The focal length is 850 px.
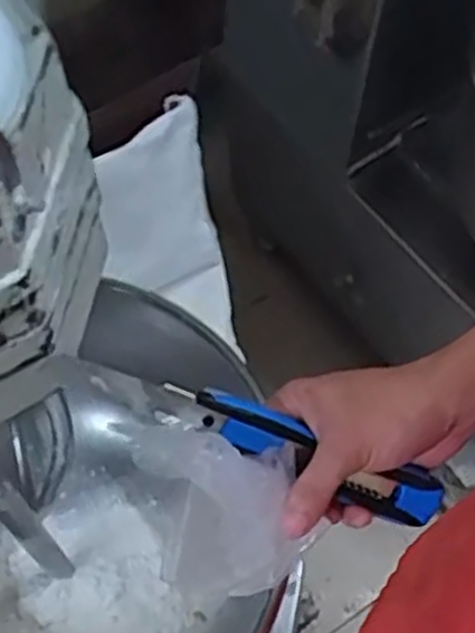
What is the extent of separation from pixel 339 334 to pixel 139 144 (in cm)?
86.2

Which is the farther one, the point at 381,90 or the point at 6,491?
the point at 381,90

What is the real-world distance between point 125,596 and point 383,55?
2.303 ft

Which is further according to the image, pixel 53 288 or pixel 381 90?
pixel 381 90

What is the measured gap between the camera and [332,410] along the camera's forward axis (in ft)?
1.43

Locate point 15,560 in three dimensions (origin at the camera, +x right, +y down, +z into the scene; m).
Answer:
(-0.234, 0.258, 0.882)

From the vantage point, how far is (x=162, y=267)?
1041mm

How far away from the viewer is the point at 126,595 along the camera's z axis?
33.80 inches

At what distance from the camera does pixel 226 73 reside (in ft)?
4.82

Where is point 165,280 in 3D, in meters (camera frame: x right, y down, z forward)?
(-0.085, -0.040, 1.054)

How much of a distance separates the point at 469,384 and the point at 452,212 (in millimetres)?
830

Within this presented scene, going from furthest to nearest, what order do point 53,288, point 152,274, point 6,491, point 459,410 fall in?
point 152,274 > point 6,491 > point 53,288 > point 459,410

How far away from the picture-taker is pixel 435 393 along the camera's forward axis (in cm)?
43.0

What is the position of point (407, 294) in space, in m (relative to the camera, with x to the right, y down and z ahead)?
(0.343, -0.042, 1.709)

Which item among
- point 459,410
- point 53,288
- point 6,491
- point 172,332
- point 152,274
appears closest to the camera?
point 459,410

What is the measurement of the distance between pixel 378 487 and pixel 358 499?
0.92 inches

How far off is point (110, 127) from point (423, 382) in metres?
1.31

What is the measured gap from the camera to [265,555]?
44.7cm

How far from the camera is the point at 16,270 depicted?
441mm

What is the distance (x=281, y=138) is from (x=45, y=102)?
111.1cm

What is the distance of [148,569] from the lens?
0.88 meters

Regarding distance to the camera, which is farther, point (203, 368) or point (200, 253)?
point (200, 253)

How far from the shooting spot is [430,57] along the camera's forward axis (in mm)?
1074
